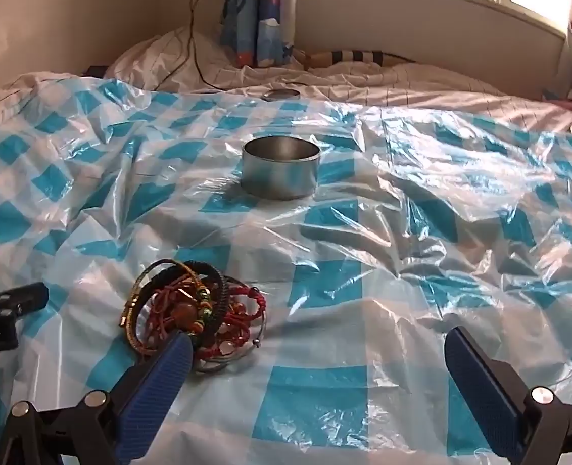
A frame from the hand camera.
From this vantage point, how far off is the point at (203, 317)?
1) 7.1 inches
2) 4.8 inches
1) 7.1 inches
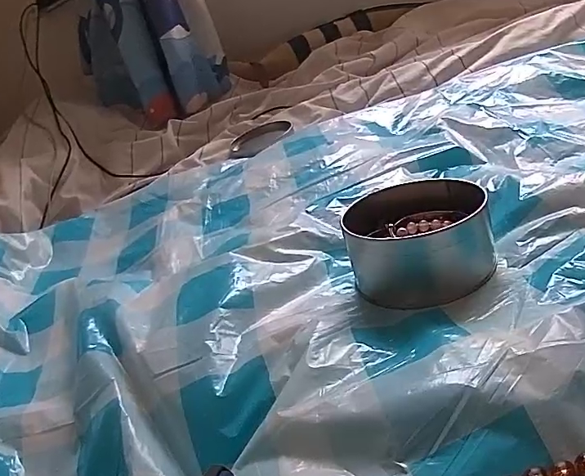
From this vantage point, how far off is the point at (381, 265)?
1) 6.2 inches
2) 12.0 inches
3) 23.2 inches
2) 12.0 inches
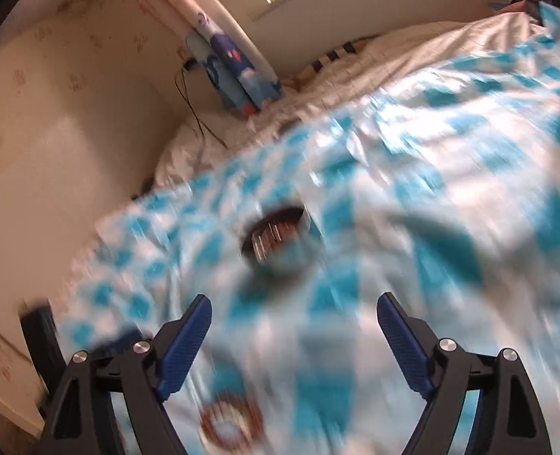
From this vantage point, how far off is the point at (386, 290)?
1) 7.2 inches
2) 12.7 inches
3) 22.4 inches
1) 7.2 inches
